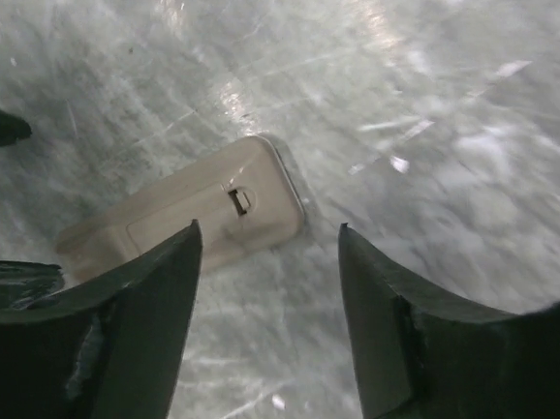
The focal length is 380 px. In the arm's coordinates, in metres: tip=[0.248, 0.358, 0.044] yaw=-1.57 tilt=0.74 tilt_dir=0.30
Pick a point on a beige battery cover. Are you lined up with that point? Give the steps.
Beige battery cover: pixel (236, 191)
Where the gripper would land if it went straight down: (279, 226)
Offset right in the picture ~ -0.018 m
Offset up in the picture ~ 0.015 m
Picture right, in the arm's axes = (cos(yaw), sin(yaw)) = (cos(-1.57), sin(-1.57)) = (0.001, -1.000)
Picture up, in the arm's axes = (-sin(yaw), cos(yaw)) = (1.000, 0.001)
Move = offset right * picture right + offset up * picture up = -0.018 * (0.001, -1.000) + 0.015 * (1.000, 0.001) = (0.015, 0.018) m
Target = tip + move = (0.248, 0.358) + (0.015, 0.018) = (0.263, 0.376) m
Length of the move = sqrt(0.015**2 + 0.018**2) = 0.023 m
Lined up (within 0.02 m)? 0.023 >= 0.02, so no
